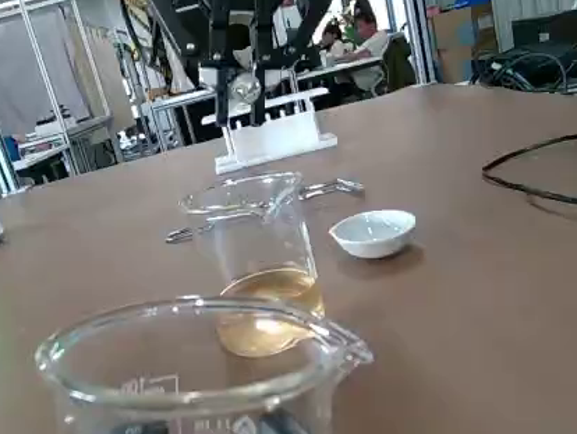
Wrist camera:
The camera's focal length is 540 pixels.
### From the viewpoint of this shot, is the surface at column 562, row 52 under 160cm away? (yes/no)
Yes

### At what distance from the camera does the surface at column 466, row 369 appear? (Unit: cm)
28.1

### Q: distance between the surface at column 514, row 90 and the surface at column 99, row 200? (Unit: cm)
81.9

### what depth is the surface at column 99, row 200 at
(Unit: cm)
97.7

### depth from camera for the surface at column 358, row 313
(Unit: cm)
36.0

